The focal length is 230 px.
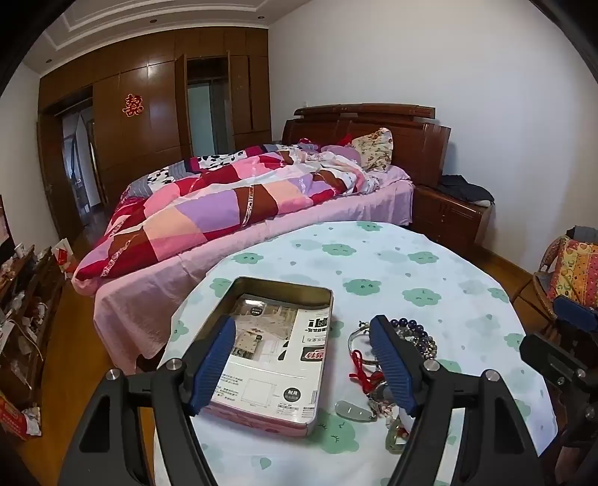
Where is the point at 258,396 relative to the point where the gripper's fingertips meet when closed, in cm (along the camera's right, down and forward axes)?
(-4.8, 12.2, 9.1)

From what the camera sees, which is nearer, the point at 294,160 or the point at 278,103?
the point at 294,160

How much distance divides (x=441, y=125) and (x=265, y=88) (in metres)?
2.81

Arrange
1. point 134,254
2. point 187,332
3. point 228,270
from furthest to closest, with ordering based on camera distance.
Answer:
point 134,254 > point 228,270 > point 187,332

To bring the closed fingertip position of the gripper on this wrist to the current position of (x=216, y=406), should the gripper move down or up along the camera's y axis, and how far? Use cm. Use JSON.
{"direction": "down", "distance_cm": 10.8}

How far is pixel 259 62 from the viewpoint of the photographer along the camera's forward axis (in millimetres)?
2548

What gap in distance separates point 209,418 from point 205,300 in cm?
20.3

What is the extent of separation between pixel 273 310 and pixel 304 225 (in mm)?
726

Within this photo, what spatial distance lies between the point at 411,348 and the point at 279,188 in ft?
3.51

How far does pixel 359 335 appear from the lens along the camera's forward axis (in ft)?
0.99

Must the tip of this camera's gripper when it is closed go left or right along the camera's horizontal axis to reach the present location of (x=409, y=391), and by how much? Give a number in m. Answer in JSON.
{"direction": "right", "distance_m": 0.038}

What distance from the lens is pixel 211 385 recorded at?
77 millimetres

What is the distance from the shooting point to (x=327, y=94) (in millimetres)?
2133

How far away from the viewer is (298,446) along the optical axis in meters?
0.17

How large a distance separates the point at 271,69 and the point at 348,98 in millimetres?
1741

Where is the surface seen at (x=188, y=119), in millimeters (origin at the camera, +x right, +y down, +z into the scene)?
(-1425, -1749, 2274)

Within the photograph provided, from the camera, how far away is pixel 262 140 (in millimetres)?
3259

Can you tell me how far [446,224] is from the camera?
1305 mm

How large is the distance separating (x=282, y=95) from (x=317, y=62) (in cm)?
85.7

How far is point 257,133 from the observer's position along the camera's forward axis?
3.15 meters

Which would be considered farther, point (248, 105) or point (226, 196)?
point (248, 105)

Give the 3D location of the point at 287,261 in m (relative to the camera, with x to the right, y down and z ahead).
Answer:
(-0.027, 0.008, 0.456)

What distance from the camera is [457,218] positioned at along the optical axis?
121.9 cm

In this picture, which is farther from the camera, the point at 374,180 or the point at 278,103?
the point at 278,103

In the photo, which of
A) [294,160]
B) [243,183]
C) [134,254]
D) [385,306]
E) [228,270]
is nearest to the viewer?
[385,306]

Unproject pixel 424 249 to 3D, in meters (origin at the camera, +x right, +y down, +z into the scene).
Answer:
(0.276, -0.019, 0.467)

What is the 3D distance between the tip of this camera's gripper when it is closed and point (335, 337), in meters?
0.20
